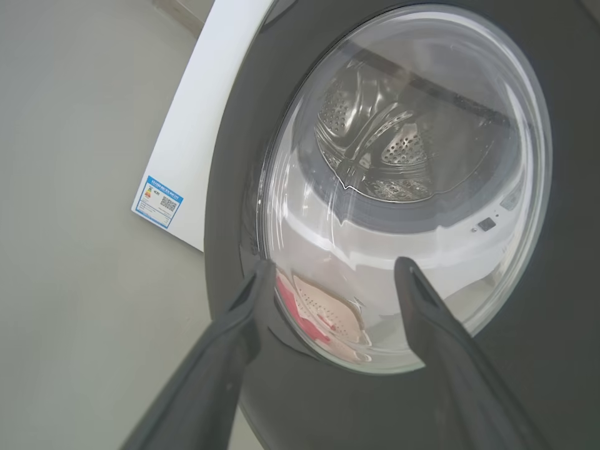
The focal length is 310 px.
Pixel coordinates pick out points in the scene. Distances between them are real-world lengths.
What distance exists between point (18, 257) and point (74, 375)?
0.768 ft

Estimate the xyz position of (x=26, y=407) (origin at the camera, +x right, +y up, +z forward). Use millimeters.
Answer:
(-386, -259, 455)

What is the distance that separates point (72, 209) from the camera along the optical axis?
2.207 ft

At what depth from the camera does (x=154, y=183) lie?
56.5 cm

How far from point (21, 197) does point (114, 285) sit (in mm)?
251

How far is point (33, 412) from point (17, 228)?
32.6 centimetres

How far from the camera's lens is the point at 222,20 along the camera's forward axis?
39.6 centimetres

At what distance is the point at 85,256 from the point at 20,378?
0.228m

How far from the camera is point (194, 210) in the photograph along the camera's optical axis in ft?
1.867

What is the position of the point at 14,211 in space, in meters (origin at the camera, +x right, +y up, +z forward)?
(-0.534, 0.025, 0.606)

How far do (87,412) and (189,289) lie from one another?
270 mm

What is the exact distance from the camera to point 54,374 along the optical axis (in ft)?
1.615

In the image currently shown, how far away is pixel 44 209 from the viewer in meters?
0.640

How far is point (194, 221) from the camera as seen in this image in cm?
58.4

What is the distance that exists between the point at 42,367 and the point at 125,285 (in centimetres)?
17.8

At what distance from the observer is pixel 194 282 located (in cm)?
71.1

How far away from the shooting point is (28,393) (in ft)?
1.523

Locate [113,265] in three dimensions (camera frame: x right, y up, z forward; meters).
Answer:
(-0.370, -0.080, 0.647)
